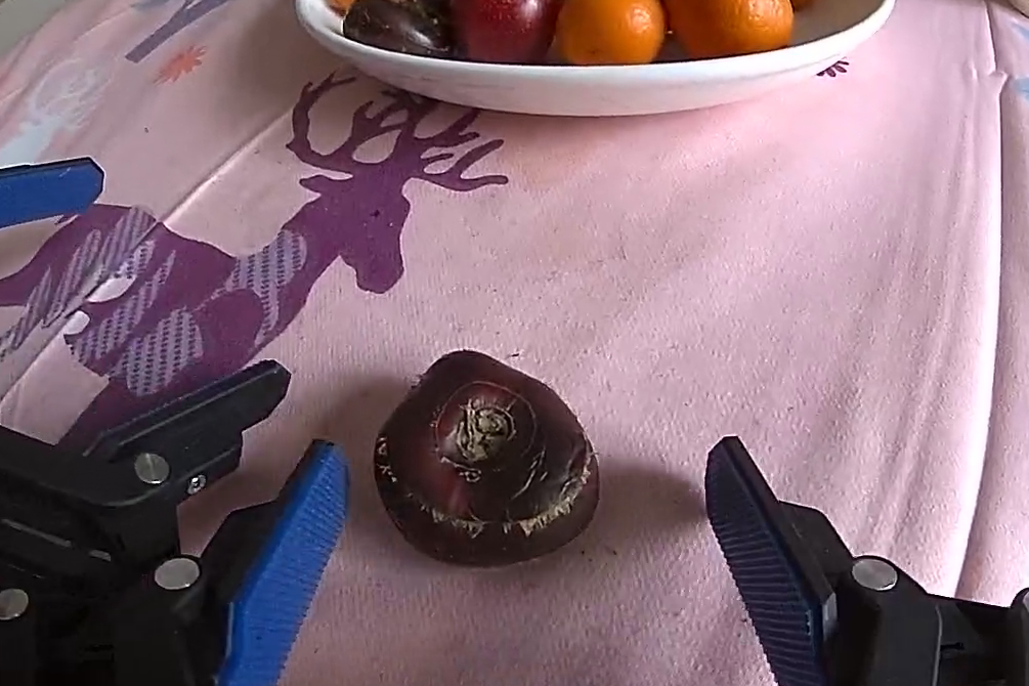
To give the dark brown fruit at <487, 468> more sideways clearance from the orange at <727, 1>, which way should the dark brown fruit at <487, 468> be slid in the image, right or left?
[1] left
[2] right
1
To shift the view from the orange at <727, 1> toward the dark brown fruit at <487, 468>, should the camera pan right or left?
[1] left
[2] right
1
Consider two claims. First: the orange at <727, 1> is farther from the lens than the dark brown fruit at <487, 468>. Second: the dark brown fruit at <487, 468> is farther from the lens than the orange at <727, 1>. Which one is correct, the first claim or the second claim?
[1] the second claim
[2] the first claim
2
